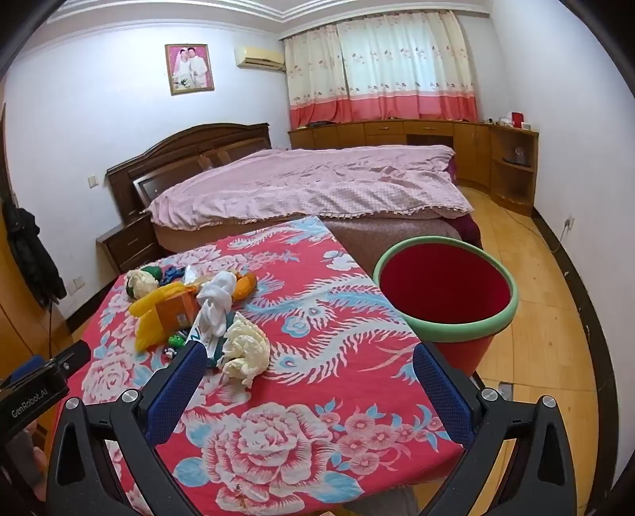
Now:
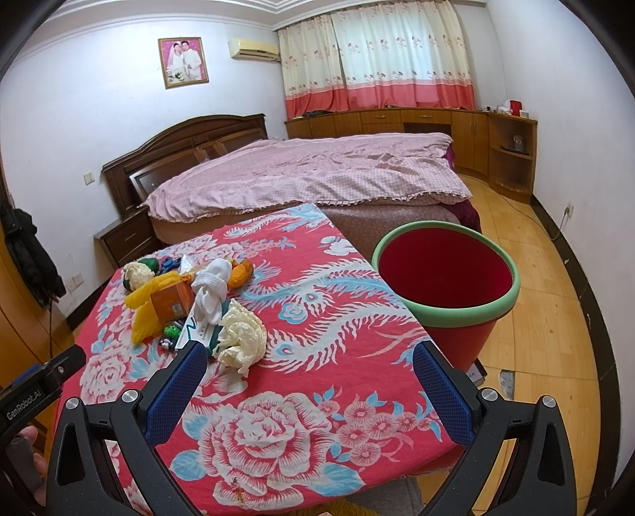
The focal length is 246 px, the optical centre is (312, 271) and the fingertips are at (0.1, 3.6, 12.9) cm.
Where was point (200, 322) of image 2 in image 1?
[205, 333]
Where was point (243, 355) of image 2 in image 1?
[248, 367]
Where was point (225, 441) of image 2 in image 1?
[228, 449]
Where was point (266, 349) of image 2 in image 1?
[269, 362]
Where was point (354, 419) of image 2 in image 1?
[354, 430]
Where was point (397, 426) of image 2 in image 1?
[395, 437]
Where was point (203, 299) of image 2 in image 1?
[208, 311]
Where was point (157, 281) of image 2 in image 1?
[162, 291]
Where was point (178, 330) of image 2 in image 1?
[182, 339]
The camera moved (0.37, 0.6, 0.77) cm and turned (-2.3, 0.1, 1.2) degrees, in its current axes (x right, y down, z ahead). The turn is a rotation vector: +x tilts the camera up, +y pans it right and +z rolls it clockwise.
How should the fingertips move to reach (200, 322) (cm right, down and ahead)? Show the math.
Same point in image 1: (205, 333)
Lens distortion: small
Corrected for the turn = (205, 333) rotated by (2.3, -0.1, -1.2) degrees = (207, 325)
Parallax in x = 207 - 200 = 7 px, too small to triangulate
Estimated depth: about 26.7 cm
Right of the camera: about -13.3 cm
Down from the camera: about 6.1 cm
From the fingertips = (right, down, depth) - fingertips = (-13.3, 6.1, 26.7) - (0.1, 3.6, 12.9) = (-13.4, 2.5, 13.8) cm
Between the fingers? no
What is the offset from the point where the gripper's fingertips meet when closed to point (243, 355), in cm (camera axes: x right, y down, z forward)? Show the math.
Same point in image 1: (248, 367)
Lens distortion: small
Corrected for the turn = (248, 367) rotated by (2.3, -0.1, -1.2) degrees = (250, 357)
Parallax in x = 250 - 243 = 7 px, too small to triangulate
Estimated depth: about 20.4 cm
Right of the camera: about -6.1 cm
Down from the camera: about 7.5 cm
From the fingertips = (right, down, depth) - fingertips = (-6.1, 7.5, 20.4) - (0.1, 3.6, 12.9) = (-6.2, 3.9, 7.5) cm
Between the fingers? no
